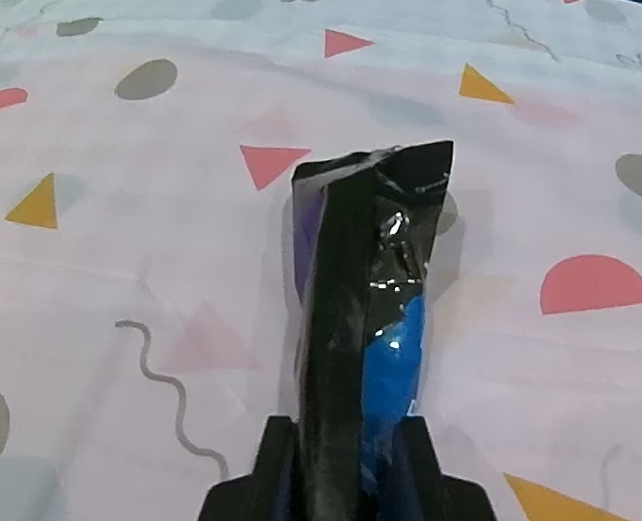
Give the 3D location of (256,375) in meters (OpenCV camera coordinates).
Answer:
(-0.017, 0.029, 0.145)

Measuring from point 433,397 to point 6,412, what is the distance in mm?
115

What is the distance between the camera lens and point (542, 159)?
206 mm

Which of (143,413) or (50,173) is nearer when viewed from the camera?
(143,413)

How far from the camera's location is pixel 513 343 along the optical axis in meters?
0.148

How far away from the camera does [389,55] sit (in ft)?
0.867

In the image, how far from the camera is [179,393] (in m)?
0.142

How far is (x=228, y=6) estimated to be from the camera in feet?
1.026

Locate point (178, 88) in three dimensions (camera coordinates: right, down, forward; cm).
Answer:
(-6.5, -7.8, 24.8)

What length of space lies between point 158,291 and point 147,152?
73mm

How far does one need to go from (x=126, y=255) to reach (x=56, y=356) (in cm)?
4.1

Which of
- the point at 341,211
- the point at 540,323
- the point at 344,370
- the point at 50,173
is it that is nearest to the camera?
the point at 344,370

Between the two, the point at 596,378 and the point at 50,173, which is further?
the point at 50,173

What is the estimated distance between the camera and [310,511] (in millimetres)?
92

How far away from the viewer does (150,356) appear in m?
0.149

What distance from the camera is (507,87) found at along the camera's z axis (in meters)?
0.246

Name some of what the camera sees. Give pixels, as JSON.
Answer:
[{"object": "shiny black packet", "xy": [370, 327]}]

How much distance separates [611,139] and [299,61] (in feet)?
0.479
